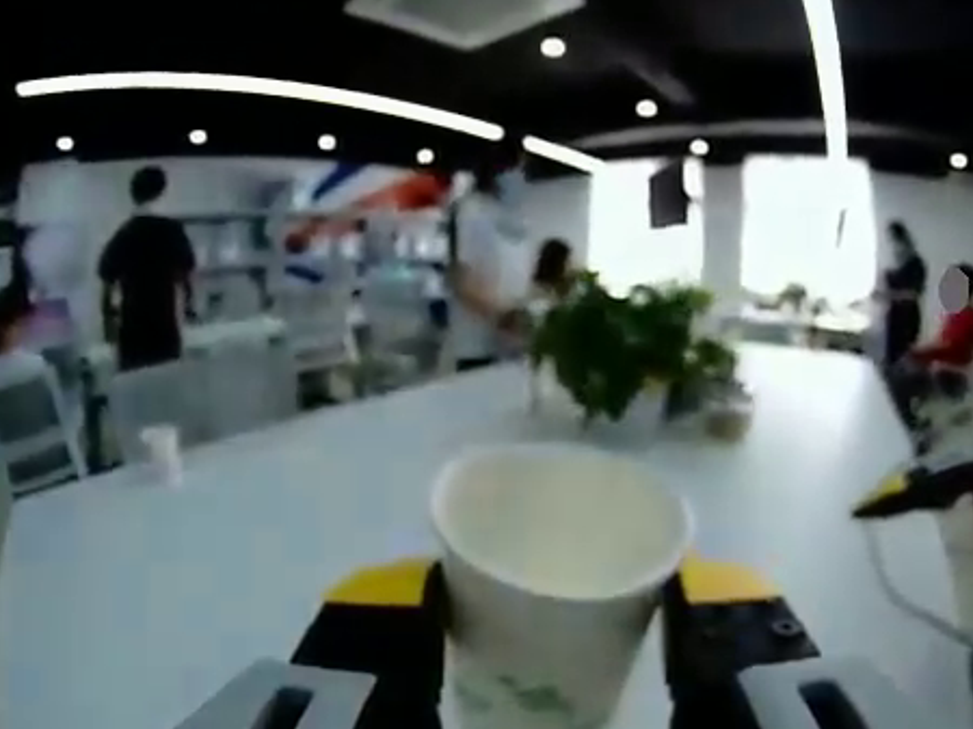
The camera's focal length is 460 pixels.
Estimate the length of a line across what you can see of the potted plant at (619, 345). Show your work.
Actual size ≈ 32.8 cm
Edges: (530, 352), (713, 338)
Size in pixels = √((713 - 530)² + (352 - 338)²) = 184 px
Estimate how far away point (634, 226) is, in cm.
561.8
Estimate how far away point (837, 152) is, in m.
3.557
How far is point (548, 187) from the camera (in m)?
6.228
